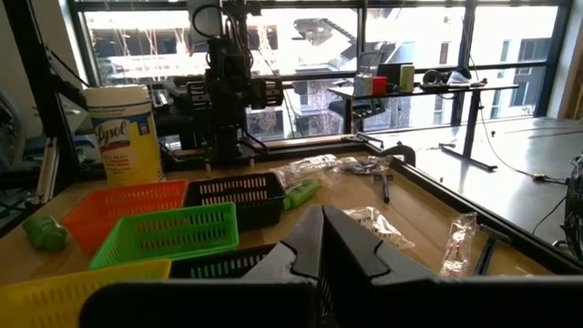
- How far must the jaws travel forward to reach the level of the black slotted basket at column 253, row 190?
- Still 39 centimeters.
- How far do I need to slide sideways to line up with the black slotted basket at column 253, row 190?
- About 9 centimeters left.
